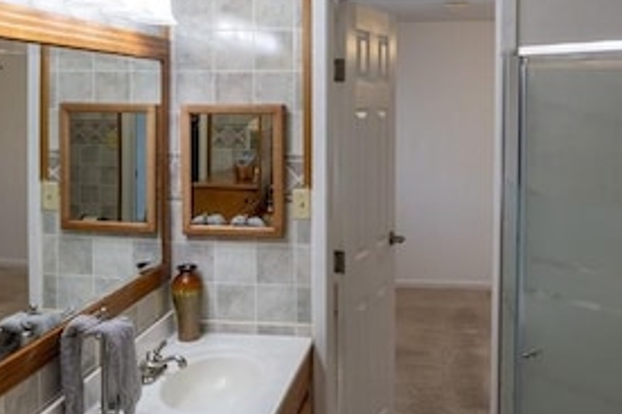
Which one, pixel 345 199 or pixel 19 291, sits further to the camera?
pixel 345 199

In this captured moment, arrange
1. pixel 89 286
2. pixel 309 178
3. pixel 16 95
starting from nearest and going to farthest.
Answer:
1. pixel 16 95
2. pixel 89 286
3. pixel 309 178

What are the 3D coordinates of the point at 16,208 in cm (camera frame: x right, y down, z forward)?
(-72, -1, 165)

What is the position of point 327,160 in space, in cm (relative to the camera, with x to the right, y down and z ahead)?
(7, -18, 238)

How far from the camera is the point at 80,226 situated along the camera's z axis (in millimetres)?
1917

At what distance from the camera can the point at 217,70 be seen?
7.82 ft

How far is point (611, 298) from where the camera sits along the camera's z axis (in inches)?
79.7

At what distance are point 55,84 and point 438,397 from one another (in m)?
2.69

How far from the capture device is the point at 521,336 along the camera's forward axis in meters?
2.17

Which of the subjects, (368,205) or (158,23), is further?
(368,205)

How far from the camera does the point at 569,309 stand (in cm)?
210

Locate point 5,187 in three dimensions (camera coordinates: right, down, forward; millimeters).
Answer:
(-731, -56, 1600)

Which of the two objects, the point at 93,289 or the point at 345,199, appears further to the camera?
the point at 345,199

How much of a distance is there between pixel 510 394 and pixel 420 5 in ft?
5.05

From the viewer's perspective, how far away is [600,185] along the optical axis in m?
1.98

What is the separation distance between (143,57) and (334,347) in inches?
51.2

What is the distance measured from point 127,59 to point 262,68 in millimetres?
492

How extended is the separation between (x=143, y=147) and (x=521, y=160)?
130cm

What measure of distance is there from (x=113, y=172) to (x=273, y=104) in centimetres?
62

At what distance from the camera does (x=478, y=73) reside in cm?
500

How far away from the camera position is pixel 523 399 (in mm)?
2203

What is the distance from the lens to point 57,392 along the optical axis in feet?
5.96

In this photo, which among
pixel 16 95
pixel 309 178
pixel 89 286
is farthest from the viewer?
pixel 309 178
